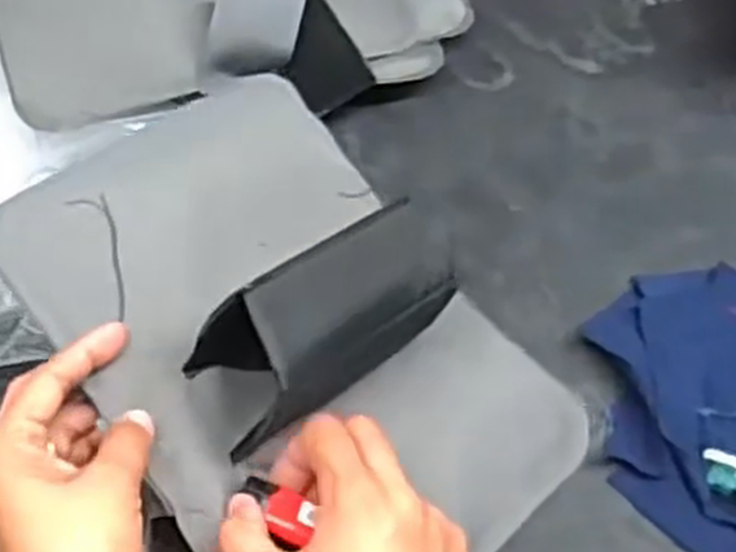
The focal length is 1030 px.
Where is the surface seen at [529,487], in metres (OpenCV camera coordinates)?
(0.075, 0.104, 0.533)

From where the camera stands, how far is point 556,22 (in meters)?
0.73

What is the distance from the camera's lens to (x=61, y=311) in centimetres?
43.1

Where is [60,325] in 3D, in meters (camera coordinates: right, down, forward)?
(-0.133, 0.022, 0.428)

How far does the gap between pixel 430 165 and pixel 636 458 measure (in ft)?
0.68

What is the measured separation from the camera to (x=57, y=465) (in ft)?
1.25

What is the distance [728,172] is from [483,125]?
5.70 inches

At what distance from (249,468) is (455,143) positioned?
0.29 m

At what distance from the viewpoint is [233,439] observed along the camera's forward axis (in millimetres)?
454

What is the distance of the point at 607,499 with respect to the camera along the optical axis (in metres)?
0.53

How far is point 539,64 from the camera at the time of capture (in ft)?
2.34

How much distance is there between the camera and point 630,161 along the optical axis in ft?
2.21

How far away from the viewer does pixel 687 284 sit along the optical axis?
24.02 inches

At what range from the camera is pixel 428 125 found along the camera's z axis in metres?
0.67

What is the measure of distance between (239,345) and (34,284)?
0.09 m

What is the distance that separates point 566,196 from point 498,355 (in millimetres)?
120

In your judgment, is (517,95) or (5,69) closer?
(5,69)

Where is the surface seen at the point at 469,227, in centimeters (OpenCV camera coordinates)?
(5.5, -2.8, 61.8)

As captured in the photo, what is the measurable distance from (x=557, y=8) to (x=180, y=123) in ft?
1.11
